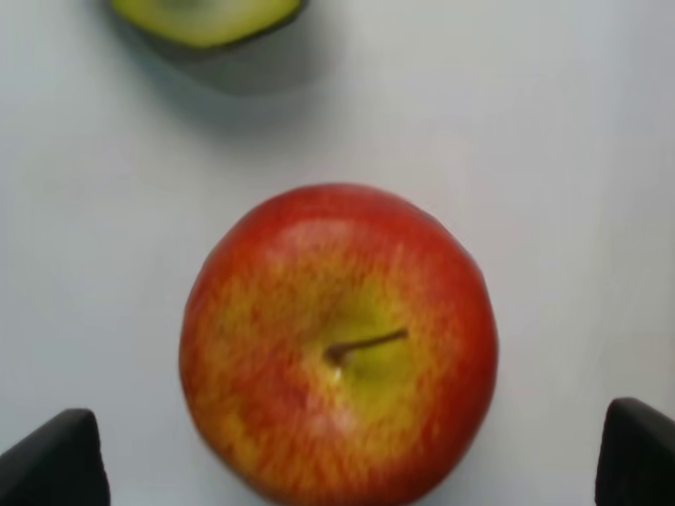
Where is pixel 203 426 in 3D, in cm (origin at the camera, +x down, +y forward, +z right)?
(3.7, 14.0, -2.9)

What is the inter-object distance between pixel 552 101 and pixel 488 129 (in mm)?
21

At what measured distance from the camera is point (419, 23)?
0.643ft

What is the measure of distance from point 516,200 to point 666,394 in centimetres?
8.1

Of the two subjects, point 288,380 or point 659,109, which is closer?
point 288,380

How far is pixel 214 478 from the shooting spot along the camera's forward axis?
21.4 cm

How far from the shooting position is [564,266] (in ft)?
0.672

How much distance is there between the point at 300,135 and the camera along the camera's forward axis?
20.1 centimetres

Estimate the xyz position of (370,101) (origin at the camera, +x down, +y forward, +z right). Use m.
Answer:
(-0.049, 0.199, 0.011)

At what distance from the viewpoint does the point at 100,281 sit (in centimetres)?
20.7

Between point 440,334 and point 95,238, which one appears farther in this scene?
point 95,238

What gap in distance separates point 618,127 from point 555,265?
0.153ft

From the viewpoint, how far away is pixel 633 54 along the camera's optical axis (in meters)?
0.197

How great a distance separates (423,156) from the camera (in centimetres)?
20.1

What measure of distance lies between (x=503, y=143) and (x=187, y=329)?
116 millimetres

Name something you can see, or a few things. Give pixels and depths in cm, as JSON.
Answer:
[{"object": "apple", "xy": [338, 344], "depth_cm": 14.1}]

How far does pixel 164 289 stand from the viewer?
8.14 inches
